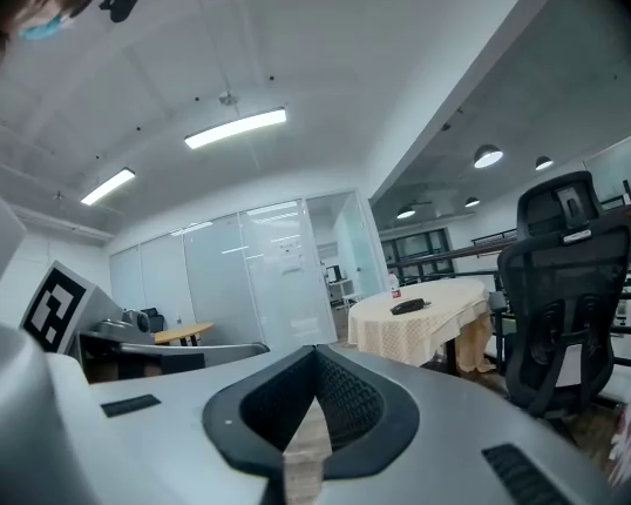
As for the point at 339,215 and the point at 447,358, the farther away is the point at 339,215.
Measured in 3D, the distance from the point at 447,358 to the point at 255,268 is two hundred fifty-eight centimetres.
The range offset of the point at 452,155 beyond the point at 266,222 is eighty-five centimetres.
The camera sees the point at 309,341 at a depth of two hundred fifty-four centimetres.
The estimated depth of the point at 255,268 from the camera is two hundred sixty-two centimetres.
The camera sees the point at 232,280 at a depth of two hundred fifty-seven centimetres.
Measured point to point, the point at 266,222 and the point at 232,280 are one hundred five centimetres apart.
